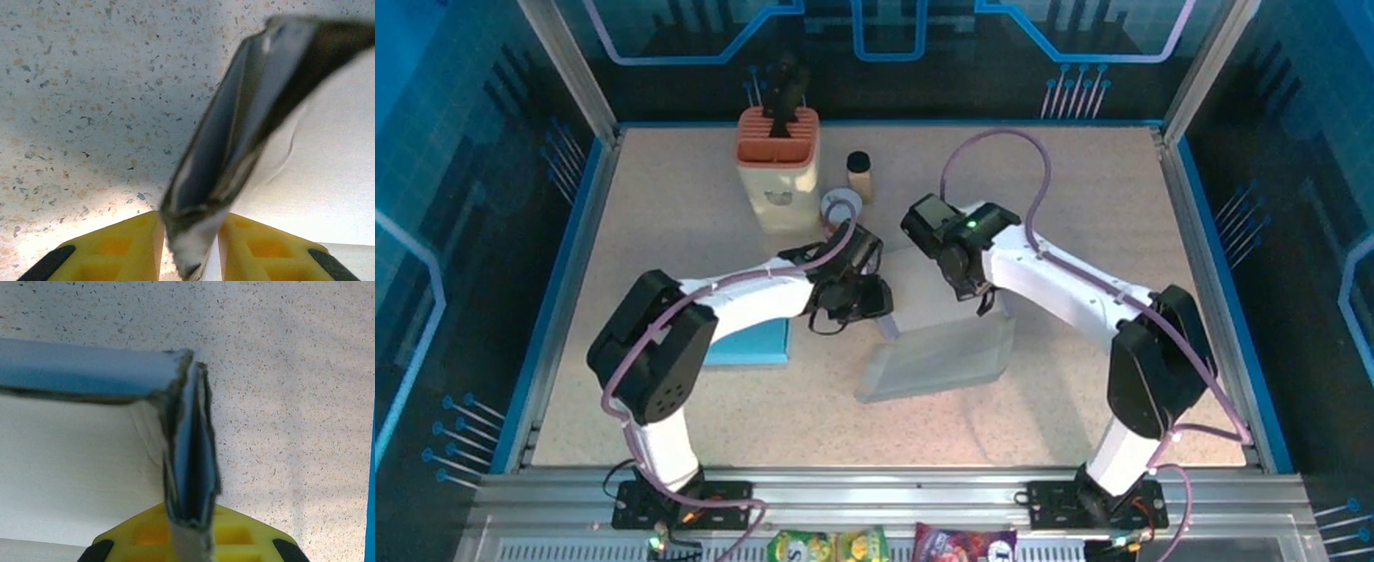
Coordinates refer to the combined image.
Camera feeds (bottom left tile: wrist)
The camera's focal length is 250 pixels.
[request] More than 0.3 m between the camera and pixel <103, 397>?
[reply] Nope
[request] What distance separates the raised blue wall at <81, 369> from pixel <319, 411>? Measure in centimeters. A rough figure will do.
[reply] About 29 cm apart.
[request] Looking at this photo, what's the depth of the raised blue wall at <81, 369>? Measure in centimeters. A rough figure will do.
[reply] It's roughly 19 cm from the lens.
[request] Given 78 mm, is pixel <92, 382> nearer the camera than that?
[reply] Nope
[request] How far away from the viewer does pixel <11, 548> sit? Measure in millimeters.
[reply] Estimated at 178 mm.
